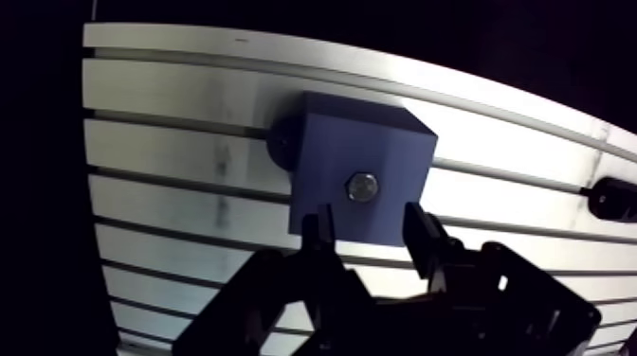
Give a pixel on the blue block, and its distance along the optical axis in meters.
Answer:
(351, 142), 0.194 meters

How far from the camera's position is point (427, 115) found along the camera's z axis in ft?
0.847

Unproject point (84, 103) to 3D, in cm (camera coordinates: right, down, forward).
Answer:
(-17.8, -6.3, 25.1)

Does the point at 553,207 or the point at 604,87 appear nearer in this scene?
the point at 604,87

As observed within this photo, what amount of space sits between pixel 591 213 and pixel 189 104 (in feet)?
1.293

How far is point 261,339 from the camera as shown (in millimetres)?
113

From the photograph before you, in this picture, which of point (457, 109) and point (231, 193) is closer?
point (457, 109)

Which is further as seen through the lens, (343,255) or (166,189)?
(343,255)

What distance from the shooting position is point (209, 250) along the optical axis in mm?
307

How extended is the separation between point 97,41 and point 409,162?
0.792 ft

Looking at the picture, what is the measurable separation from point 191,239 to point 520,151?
11.57 inches

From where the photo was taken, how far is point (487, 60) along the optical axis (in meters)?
0.240

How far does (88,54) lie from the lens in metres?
0.242

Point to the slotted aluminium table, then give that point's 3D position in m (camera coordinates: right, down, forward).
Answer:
(171, 103), at (-0.099, -0.058, 0.254)

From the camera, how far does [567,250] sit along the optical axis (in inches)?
12.37

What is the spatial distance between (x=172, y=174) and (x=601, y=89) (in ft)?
1.272

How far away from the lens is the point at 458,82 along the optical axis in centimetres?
24.7

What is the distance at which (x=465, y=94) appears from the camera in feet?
0.822

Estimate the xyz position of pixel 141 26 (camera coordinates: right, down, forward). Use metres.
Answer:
(-0.119, -0.114, 0.229)
